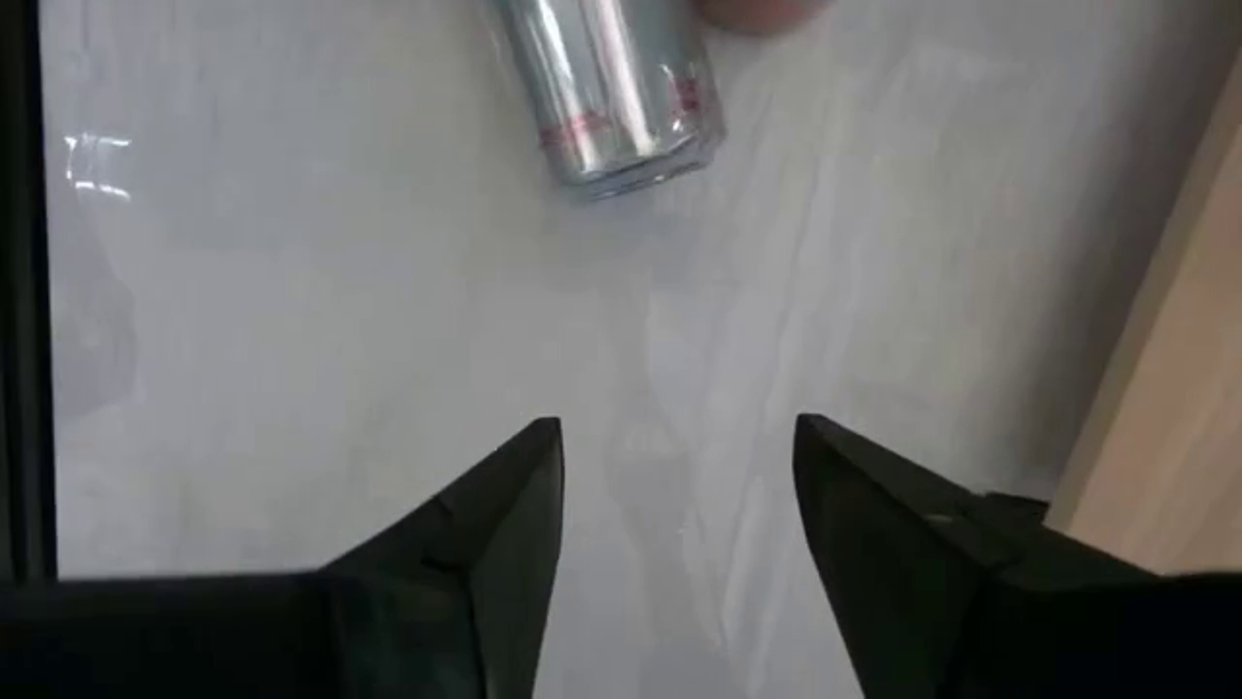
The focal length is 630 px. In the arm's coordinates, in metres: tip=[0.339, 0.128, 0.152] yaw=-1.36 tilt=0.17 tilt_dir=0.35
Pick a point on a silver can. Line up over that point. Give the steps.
Silver can: at (627, 125)
Going straight down, the gripper lands at: (652, 323)
Offset right in the image ~ -0.010 m
Offset up in the image ~ 0.072 m
Image right, in the arm's axes = (cos(yaw), sin(yaw)) = (cos(-1.36), sin(-1.36)) = (0.209, -0.978)
Image up, in the arm's axes = (-sin(yaw), cos(yaw)) = (0.978, 0.209)
Move = offset right * image right + offset up * image up = -0.010 * (0.209, -0.978) + 0.072 * (0.978, 0.209) = (0.068, 0.025) m
Goal = tip + move = (0.339, 0.128) + (0.068, 0.025) = (0.407, 0.153) m
Length of the move = sqrt(0.068**2 + 0.025**2) = 0.072 m
Lined up before the move (within 0.02 m)? 0.072 >= 0.02, so no
